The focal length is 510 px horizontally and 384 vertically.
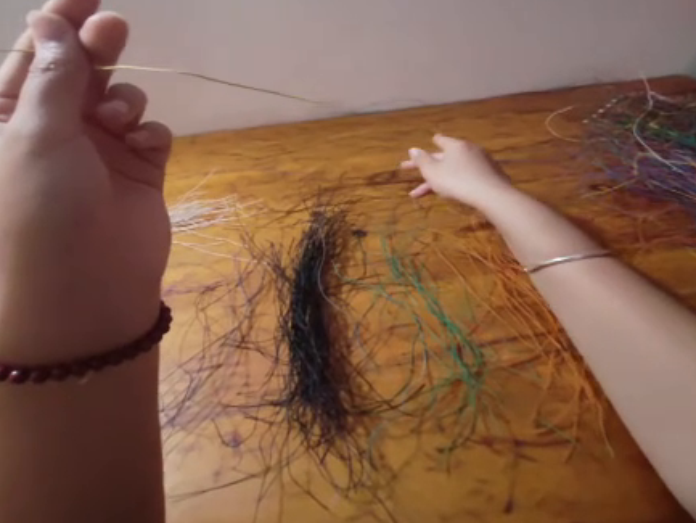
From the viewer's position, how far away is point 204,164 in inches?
27.26

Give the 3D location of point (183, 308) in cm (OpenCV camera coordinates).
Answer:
(-15.4, 5.7, 48.7)

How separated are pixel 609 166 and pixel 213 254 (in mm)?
482

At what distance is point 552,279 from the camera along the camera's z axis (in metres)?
0.383

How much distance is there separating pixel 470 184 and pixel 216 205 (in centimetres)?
31.1

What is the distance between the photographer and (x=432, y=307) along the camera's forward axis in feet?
1.553

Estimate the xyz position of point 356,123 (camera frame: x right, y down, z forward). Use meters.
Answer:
(0.016, -0.280, 0.755)

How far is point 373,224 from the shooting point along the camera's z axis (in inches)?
22.28

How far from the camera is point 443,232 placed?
547 mm

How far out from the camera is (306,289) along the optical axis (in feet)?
1.553

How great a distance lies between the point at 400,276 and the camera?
50.4 cm

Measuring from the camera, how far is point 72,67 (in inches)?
5.73

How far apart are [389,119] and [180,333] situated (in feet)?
1.703

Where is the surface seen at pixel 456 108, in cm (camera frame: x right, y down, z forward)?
(17.4, -31.7, 77.7)

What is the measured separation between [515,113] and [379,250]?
1.368 feet

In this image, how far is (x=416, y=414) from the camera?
40.0 centimetres
